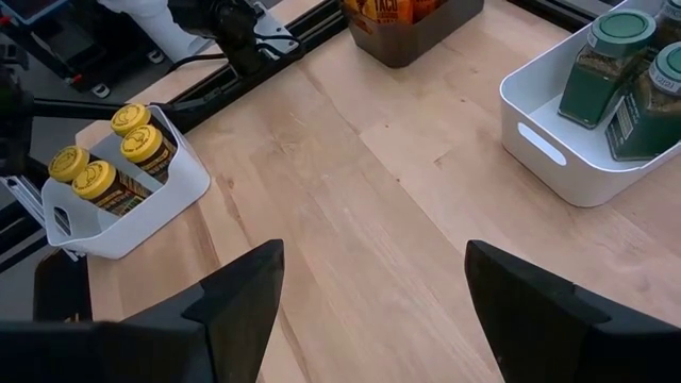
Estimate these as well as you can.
Query: Counting pixel columns from the left edge, does the lid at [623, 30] sit in a higher-numbered column than the yellow-lidded spice jar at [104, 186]?
Result: yes
Query: Viewed in portrait after a clockwise quarter-turn, does the lid lie toward the bottom or top?
Result: bottom
Query: When the gripper slides sideways to push the yellow-lidded spice jar, which side of the gripper trails, right or left, from the camera's view?
Result: right
